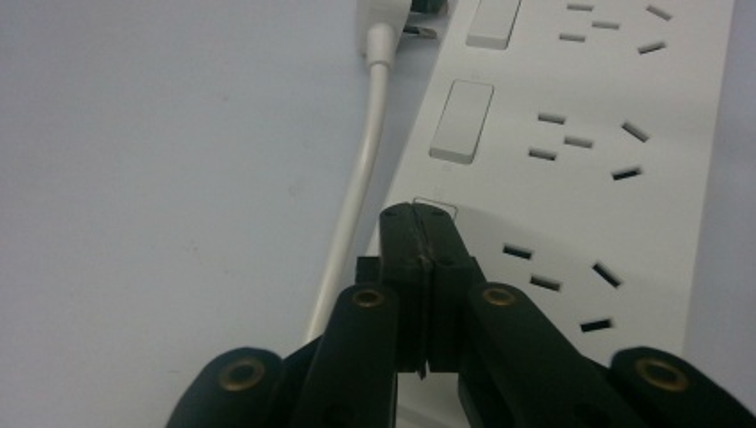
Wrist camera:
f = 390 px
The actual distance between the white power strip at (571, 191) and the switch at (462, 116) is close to 4 cm.
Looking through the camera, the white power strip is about 11 cm away.
